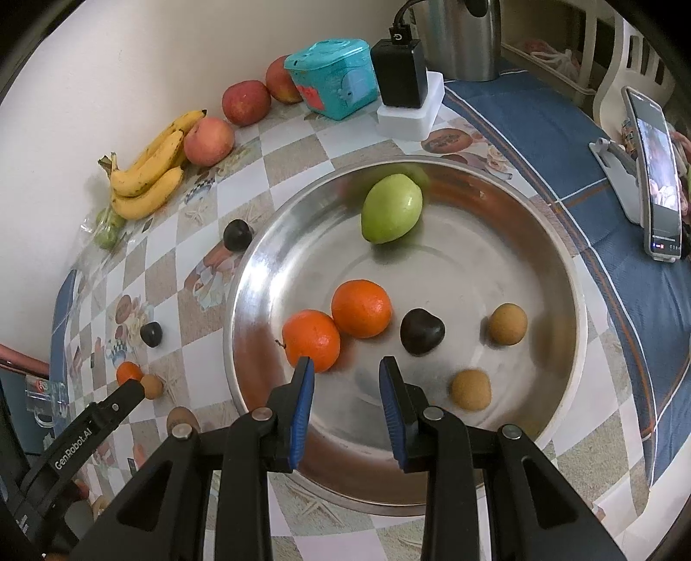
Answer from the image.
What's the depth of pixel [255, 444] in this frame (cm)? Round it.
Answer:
Approx. 6 centimeters.
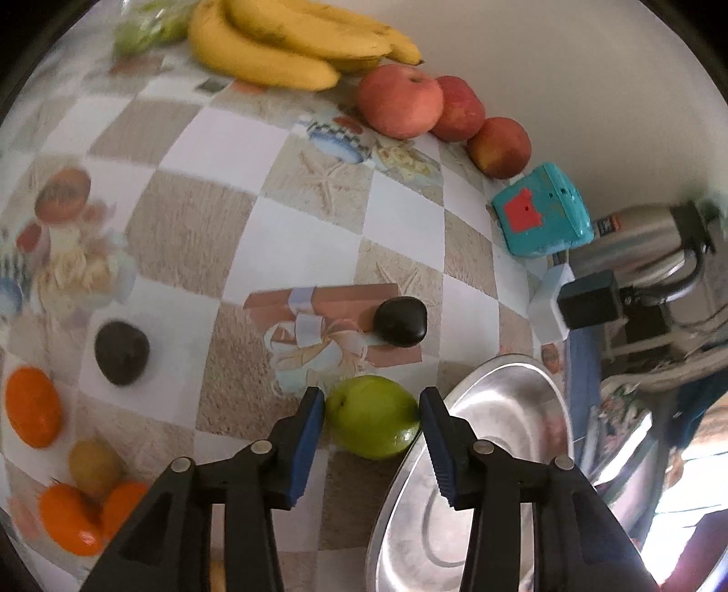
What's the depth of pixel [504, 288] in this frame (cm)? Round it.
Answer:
Approx. 23 centimeters.
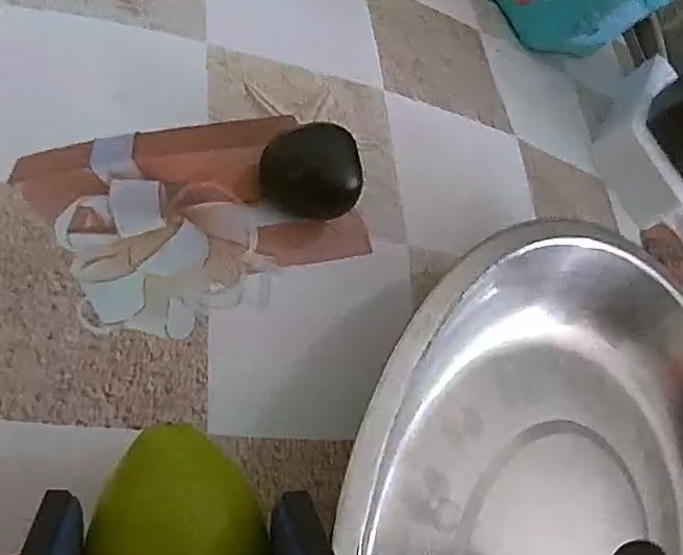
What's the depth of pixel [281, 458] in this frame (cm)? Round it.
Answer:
Approx. 16 centimeters.
